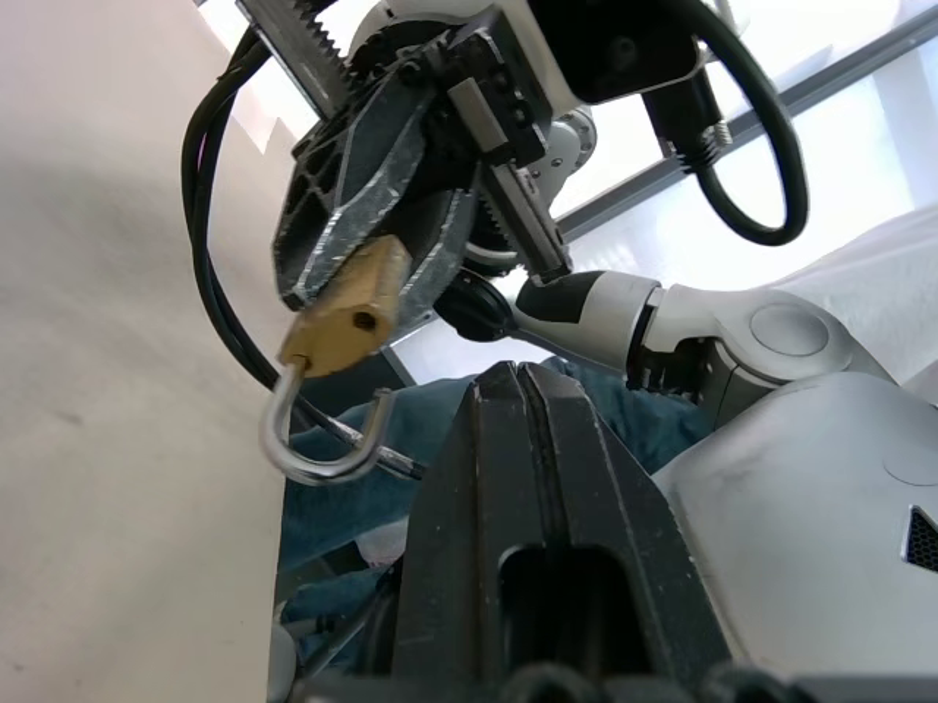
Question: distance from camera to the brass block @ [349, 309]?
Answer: About 3.9 in.

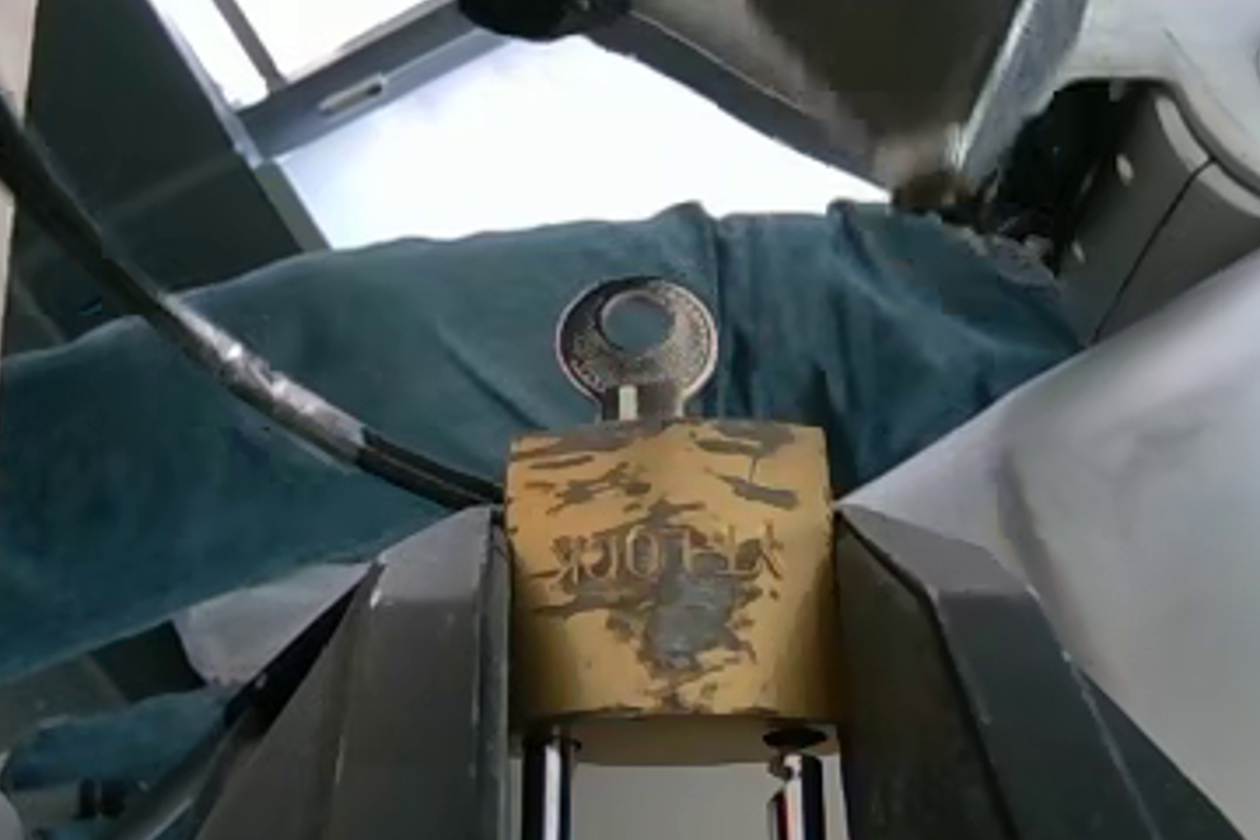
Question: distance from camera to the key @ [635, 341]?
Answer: About 4.2 in.

